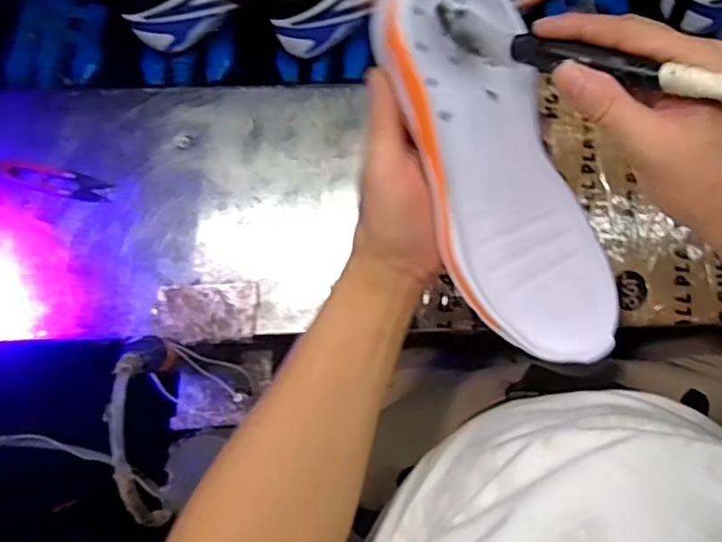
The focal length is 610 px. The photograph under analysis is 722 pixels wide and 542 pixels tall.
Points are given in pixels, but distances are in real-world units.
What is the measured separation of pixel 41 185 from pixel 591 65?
1.701 ft

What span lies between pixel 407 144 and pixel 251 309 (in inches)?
10.09

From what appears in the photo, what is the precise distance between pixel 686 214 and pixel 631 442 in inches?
5.38

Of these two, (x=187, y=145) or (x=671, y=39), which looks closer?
(x=671, y=39)

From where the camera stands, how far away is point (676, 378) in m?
0.506

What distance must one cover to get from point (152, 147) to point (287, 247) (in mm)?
162

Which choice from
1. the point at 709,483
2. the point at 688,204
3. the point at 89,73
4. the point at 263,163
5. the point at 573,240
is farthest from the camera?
the point at 89,73

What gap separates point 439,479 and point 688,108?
26.2 centimetres

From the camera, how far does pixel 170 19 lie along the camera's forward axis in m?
0.597

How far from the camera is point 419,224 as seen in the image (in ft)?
1.222

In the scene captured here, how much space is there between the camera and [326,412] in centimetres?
37.9

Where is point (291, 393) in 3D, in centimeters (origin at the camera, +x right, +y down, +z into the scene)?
(-3.6, 6.8, 37.9)

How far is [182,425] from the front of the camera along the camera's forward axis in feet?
2.001

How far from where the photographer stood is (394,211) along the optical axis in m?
0.361

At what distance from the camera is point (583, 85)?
0.275 m

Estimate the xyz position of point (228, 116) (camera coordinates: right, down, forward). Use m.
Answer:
(-0.120, -0.147, 0.594)

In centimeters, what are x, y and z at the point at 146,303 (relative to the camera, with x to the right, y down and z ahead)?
(-17.8, 2.3, 58.3)

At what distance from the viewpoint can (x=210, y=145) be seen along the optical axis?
1.952 ft

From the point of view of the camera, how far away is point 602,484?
1.021 feet

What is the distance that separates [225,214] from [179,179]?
2.23 inches

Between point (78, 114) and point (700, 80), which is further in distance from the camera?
point (78, 114)

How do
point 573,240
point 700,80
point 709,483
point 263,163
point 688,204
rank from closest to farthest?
point 700,80 < point 688,204 < point 709,483 < point 573,240 < point 263,163

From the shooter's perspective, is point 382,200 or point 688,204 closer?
point 688,204
